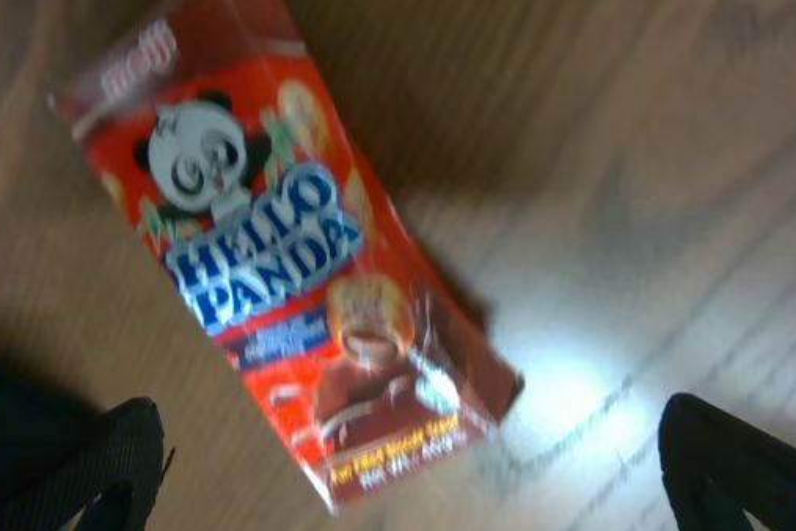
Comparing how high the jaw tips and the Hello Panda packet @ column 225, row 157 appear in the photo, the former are lower.
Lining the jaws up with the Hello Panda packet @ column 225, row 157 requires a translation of 5 centimeters to the left and 4 centimeters up.
